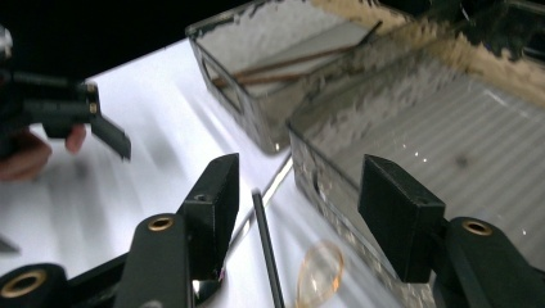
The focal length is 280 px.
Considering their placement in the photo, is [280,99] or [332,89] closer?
[280,99]

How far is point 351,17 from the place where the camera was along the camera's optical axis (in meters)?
0.418

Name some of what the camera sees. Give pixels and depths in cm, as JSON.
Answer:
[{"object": "dark chopstick", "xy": [266, 253], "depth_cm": 20.3}, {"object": "amber plastic spoon", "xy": [319, 270], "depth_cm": 20.1}]

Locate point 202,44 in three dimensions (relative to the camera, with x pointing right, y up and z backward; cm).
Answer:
(-8.0, 12.8, -32.2)

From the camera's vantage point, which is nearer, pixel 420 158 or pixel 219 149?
pixel 420 158

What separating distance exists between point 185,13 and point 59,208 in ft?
1.343

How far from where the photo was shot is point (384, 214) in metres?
0.085

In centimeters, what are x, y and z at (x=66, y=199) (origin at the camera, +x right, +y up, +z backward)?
(-20.4, -4.4, -27.5)

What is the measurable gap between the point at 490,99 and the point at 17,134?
0.448 m

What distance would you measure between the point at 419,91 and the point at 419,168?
89 millimetres

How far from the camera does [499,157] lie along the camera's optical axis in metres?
0.241

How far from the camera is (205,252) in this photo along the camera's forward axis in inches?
2.80

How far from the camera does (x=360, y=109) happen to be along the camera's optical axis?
0.244m

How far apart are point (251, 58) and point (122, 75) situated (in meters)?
0.194

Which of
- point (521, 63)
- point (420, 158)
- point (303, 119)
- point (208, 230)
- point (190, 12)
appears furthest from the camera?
point (190, 12)

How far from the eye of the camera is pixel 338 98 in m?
0.217

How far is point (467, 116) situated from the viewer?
0.275 meters

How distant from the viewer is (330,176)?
0.172 m
